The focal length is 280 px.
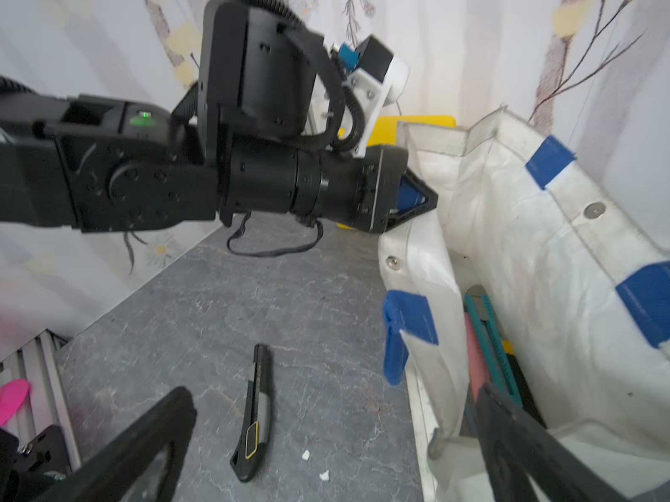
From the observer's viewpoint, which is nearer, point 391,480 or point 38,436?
point 391,480

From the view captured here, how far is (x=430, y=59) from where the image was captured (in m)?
0.51

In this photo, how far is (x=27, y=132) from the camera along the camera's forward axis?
126 mm

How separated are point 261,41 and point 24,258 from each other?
2.016 feet

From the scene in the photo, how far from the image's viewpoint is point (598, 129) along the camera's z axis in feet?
1.37

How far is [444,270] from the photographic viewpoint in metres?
0.25

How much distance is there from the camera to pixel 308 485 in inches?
12.61

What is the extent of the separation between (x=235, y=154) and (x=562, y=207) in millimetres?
264

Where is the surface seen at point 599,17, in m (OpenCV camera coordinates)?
(0.334, -0.275, 0.357)

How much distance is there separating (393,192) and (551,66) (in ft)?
1.28

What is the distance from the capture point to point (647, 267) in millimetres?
178

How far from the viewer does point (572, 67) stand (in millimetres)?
399

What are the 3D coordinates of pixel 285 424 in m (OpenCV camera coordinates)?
(-0.063, 0.206, 0.364)

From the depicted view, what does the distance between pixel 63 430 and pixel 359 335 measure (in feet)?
1.48

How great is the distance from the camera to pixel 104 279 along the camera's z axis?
58.5 cm

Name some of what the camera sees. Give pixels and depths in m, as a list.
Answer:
- teal art knife (487, 331): 0.365 m
- black art knife (256, 408): 0.369 m
- pouch (552, 269): 0.251 m

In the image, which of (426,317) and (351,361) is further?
(351,361)

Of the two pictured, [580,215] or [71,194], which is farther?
[580,215]
